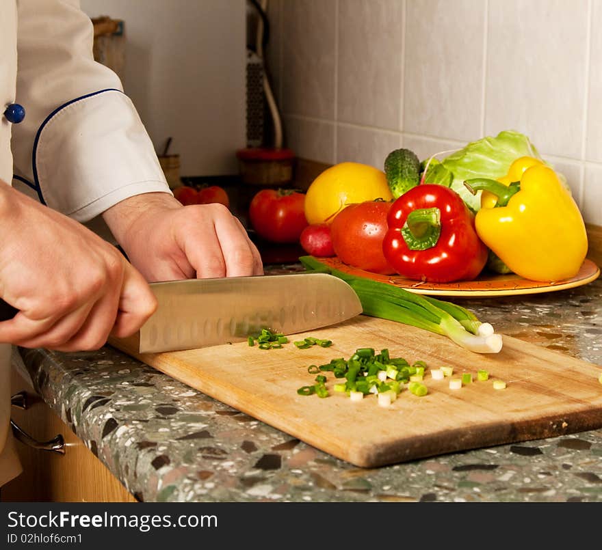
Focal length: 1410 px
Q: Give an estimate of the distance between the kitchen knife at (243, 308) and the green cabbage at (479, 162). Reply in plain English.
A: A string stretched from the kitchen knife at (243, 308) to the green cabbage at (479, 162) would measure 0.36 m.
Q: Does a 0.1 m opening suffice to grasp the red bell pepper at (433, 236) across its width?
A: yep
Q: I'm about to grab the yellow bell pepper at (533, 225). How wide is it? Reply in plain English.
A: The span of the yellow bell pepper at (533, 225) from edge to edge is 0.08 m.
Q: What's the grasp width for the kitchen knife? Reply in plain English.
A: Edge to edge, the kitchen knife spans 0.05 m.
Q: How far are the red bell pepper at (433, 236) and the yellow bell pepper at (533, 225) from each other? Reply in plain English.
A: The vector from the red bell pepper at (433, 236) to the yellow bell pepper at (533, 225) has a length of 0.09 m.
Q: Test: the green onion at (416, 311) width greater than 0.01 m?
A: yep
